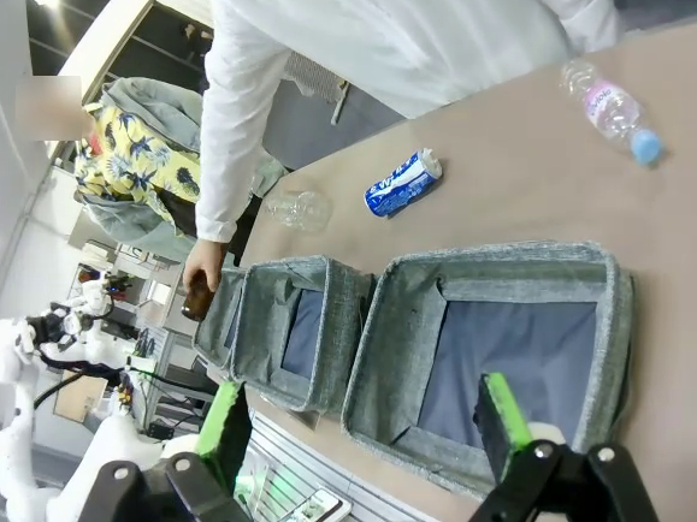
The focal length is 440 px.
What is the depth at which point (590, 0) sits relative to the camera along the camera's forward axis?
421 millimetres

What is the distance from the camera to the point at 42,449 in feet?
15.261

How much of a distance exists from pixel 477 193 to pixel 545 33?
0.823 feet

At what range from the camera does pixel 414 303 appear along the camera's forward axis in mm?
540

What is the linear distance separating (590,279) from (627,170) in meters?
0.131

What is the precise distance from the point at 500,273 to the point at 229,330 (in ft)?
2.719

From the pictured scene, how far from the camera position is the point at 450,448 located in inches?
17.04

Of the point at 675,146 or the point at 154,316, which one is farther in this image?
the point at 154,316

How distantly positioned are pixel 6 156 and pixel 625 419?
15.988 ft

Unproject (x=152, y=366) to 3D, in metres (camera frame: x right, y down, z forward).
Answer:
(-1.136, 0.607, 2.282)

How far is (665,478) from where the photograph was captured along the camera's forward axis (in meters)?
0.249

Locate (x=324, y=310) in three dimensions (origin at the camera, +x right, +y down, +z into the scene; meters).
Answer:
(-0.032, 0.066, 0.567)

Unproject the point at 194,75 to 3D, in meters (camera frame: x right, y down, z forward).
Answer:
(-2.226, -2.679, 5.591)

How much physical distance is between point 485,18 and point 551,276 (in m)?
0.348

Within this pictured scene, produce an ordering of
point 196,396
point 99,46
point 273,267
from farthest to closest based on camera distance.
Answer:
1. point 99,46
2. point 196,396
3. point 273,267

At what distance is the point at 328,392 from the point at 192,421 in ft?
7.621

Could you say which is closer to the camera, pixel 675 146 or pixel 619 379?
pixel 619 379

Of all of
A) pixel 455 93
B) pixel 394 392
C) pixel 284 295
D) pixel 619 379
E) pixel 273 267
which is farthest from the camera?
pixel 284 295

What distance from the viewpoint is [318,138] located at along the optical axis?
12.060ft

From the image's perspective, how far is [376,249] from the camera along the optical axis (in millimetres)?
710

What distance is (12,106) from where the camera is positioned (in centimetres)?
284.7

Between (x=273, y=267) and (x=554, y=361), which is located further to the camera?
(x=273, y=267)

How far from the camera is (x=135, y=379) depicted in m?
2.217
